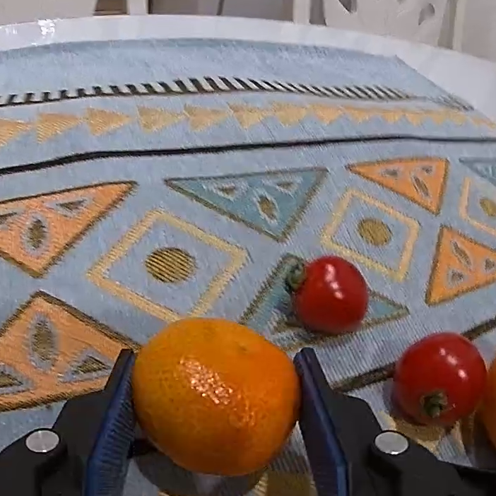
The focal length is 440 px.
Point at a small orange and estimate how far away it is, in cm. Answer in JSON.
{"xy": [215, 394], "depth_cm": 9.4}
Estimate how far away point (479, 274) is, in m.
0.195
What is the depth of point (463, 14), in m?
0.605
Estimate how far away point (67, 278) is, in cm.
15.4
